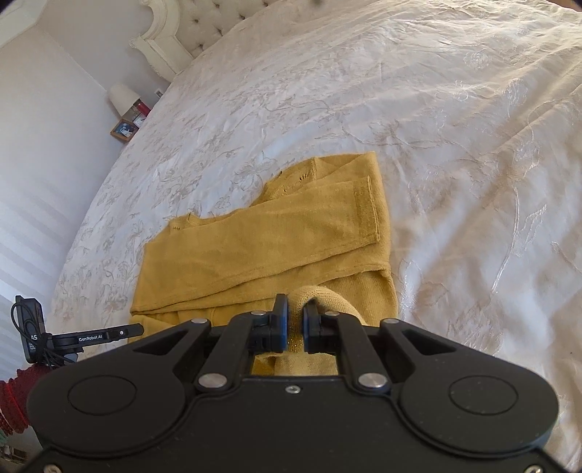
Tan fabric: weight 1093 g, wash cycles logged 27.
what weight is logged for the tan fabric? 1093 g
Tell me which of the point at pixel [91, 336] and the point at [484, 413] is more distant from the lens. The point at pixel [91, 336].
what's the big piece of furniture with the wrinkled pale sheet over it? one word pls Bed
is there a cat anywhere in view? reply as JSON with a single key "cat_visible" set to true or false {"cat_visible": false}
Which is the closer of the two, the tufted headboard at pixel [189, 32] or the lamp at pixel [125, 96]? The tufted headboard.
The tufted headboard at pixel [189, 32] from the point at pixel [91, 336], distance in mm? 1719mm.
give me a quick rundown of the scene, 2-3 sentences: A black gripper is reaching over a bed with a rumpled pale sheet, where a mustard-tan piece of fabric lies partly folded. A second black device is at the left edge, next to a bit of red. A padded headboard is at the top, with a pale floor and wall off to the left.
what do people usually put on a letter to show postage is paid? A stamp
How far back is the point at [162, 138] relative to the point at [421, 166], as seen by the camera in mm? 567mm.
